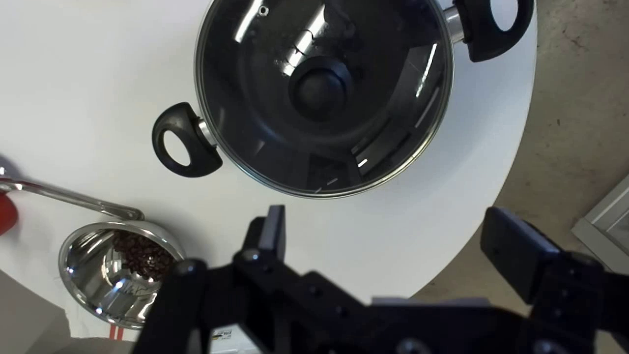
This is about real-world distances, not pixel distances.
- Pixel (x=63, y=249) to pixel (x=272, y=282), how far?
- It's about 521 mm.
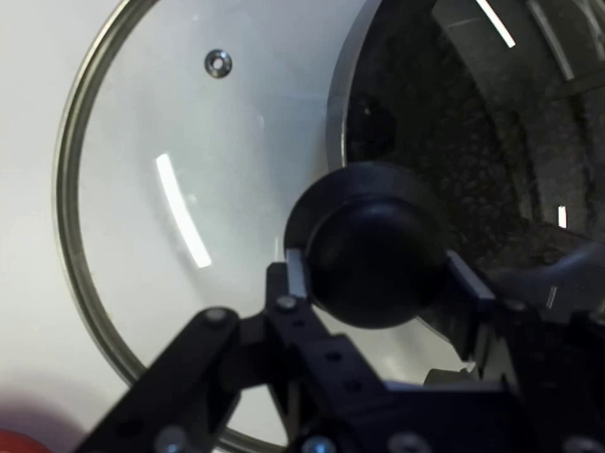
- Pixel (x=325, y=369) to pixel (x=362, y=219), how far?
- It's about 64 mm.
